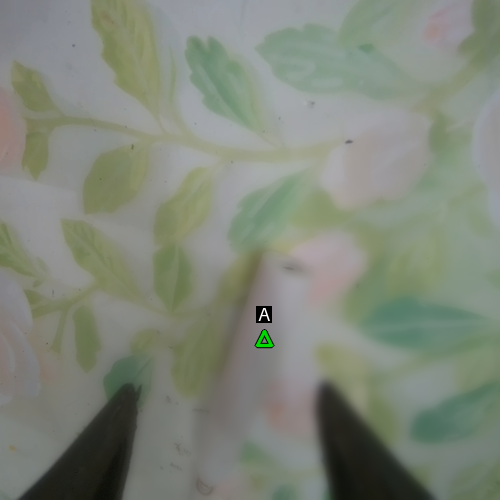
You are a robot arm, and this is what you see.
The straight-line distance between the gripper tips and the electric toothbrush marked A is 37 mm.
